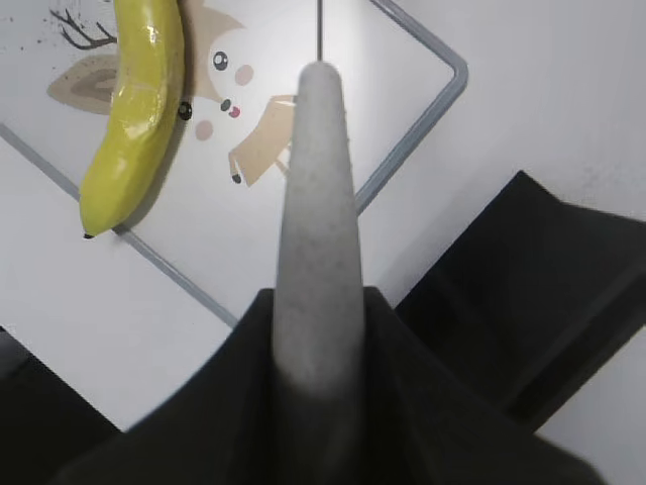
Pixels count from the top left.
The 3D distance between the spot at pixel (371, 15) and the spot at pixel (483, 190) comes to 12.2 centimeters.
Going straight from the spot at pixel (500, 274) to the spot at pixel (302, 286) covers 18.2 centimeters.
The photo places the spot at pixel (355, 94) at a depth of 29.6 centimeters.
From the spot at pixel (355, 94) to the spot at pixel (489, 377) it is 17.4 centimeters.
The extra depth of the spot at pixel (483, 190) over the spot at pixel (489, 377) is 9.2 centimeters.
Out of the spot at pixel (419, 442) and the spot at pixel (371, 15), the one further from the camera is the spot at pixel (371, 15).
